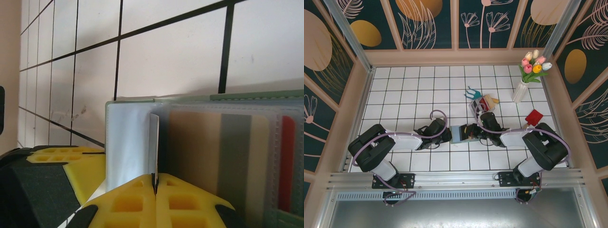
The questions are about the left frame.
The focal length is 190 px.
[INFO] max dimension of the red card at (287,161): 0.033m
